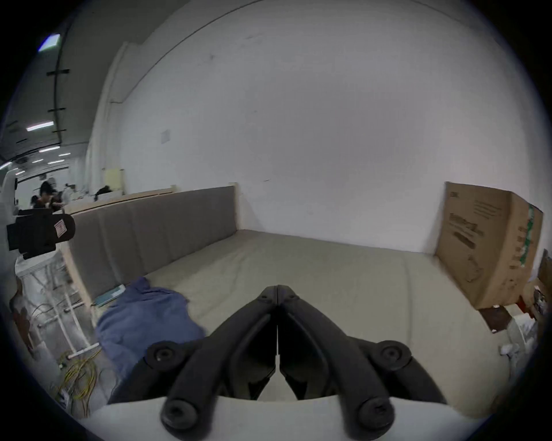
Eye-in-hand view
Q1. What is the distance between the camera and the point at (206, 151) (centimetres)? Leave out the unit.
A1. 131.7

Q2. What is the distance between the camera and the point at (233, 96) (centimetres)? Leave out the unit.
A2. 108.1

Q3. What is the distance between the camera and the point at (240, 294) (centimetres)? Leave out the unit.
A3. 55.2

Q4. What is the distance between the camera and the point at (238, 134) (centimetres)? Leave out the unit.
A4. 115.1

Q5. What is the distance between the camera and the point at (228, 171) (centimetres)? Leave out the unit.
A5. 126.6

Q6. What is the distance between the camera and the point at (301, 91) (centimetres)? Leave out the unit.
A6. 87.1

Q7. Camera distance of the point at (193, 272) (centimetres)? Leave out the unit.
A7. 67.3

